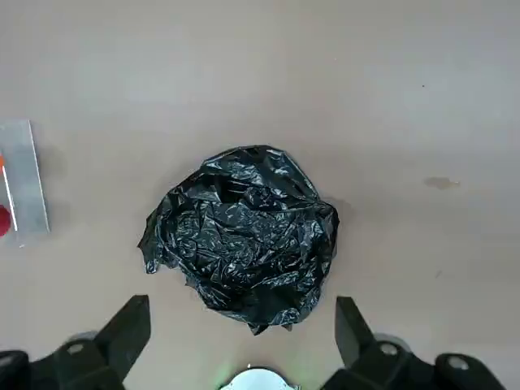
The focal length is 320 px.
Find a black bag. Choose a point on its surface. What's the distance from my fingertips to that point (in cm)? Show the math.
Where the fingertips would meet: at (244, 301), depth ~ 15.6 cm
Black bag: at (246, 227), depth ~ 63.8 cm
Forward = object depth - fingertip depth = 63.8 - 15.6 = 48.2 cm
Right of the fingertips ~ -2.1 cm
Down from the fingertips ~ 0.5 cm
Total distance = sqrt(forward**2 + right**2 + down**2) = sqrt(48.2**2 + (-2.1)**2 + 0.5**2) = 48.2 cm
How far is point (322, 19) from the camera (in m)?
0.558
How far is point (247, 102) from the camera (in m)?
0.593
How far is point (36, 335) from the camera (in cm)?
72.1
